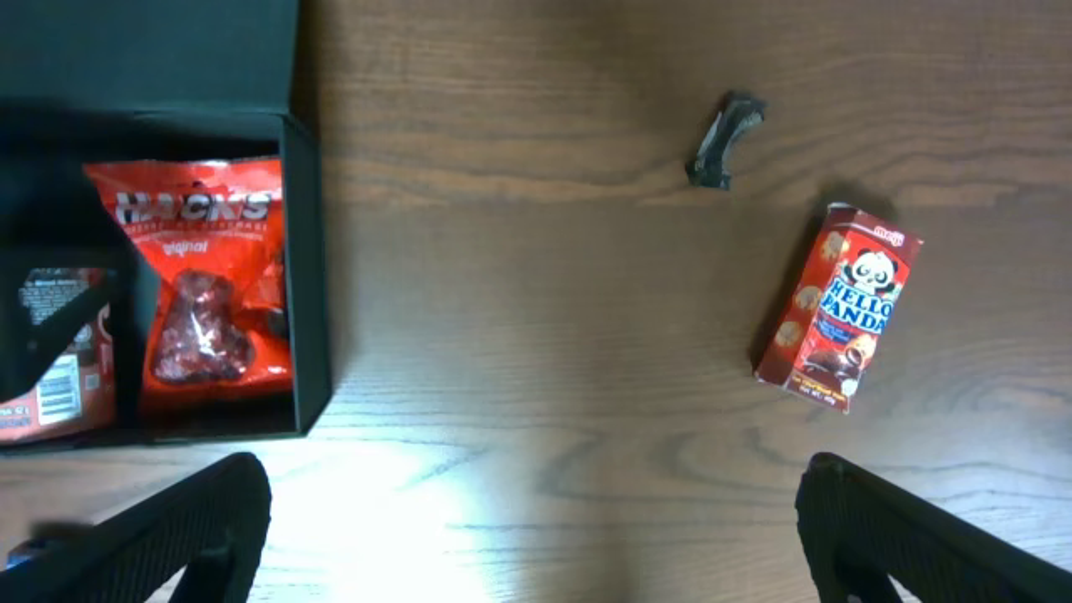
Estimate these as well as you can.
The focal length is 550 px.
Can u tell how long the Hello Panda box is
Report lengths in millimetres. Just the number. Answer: 139
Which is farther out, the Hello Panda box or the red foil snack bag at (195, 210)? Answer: Hello Panda box
